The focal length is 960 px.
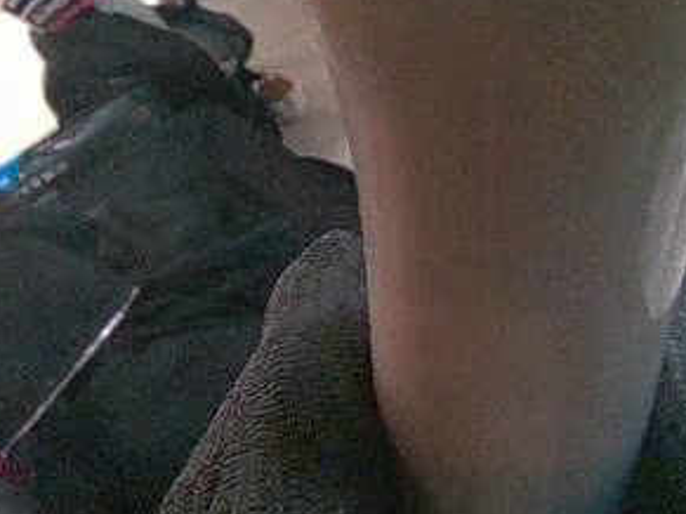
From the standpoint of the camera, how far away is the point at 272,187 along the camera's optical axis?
3.017 feet

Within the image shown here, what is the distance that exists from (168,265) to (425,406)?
0.74 meters

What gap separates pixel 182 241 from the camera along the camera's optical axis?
0.83 metres

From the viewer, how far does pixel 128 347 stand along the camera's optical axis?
739 millimetres

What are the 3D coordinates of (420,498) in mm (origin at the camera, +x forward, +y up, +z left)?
(68, -17, -6)

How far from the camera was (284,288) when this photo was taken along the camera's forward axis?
84 millimetres

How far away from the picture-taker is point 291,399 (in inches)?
2.69

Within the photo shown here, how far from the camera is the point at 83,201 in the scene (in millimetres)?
938

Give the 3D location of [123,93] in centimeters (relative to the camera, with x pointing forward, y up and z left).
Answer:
(108.2, 18.2, 24.2)

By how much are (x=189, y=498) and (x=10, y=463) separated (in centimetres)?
72.5

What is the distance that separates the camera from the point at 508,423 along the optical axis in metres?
0.06

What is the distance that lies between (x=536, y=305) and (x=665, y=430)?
1.8cm

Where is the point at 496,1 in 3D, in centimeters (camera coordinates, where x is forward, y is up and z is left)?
(6.3, 1.7, -1.0)

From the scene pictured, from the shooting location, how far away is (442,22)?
2.52 inches

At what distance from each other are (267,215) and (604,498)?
0.82 meters

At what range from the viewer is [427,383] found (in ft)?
0.20
